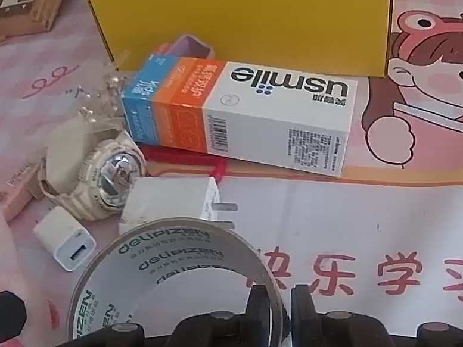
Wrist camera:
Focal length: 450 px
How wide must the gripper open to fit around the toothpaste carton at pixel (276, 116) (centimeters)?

6.3 cm.

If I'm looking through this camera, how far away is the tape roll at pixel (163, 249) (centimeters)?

16.0 cm.

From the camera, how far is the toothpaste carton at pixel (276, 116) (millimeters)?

258 mm.

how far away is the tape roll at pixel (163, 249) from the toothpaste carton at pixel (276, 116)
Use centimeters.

12.4 cm.

